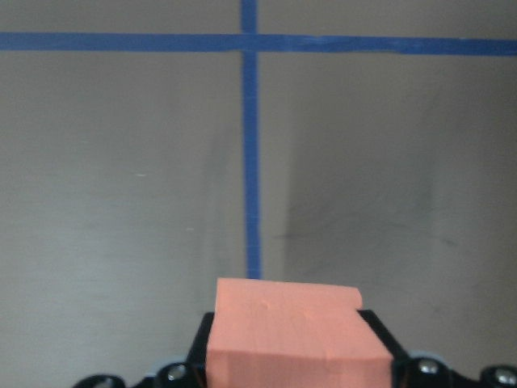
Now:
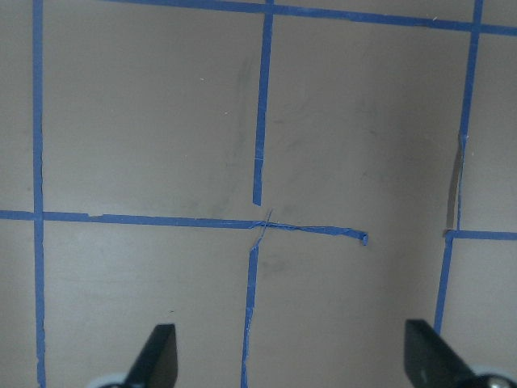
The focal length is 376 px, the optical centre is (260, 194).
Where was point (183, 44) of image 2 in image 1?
[99, 117]
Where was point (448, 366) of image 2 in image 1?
on the gripper
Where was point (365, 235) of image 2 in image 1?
out of view
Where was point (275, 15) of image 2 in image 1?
[260, 53]
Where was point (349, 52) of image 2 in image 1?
[398, 111]
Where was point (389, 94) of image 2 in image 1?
[471, 177]
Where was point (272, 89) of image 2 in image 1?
[264, 183]
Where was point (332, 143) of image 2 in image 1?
[373, 266]
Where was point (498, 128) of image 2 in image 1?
out of view
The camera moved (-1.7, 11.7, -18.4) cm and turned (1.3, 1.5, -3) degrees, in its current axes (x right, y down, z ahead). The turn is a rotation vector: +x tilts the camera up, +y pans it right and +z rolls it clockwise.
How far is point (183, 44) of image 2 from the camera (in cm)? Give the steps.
Match in image 1: (99, 117)
Lens distortion: small
Without the rotation = (99, 117) rotated by (-1.3, -1.5, 3) degrees = (92, 116)
Shift in x = 92 − 183 = -91 px
Pixels from centre = 92 − 260 = -168 px
Depth = (focal length × move right − pixels from centre × move ahead) ÷ shift = (376 × (-1.7) − (-168) × (-18.4)) ÷ (-91) = (-639.2 − 3091.2) ÷ (-91) = -3730.4 ÷ (-91) = 41.0 cm
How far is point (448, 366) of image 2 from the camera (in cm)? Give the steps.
Match in image 1: it moves with the camera, so can't triangulate
Estimated depth ≈ 11.1 cm
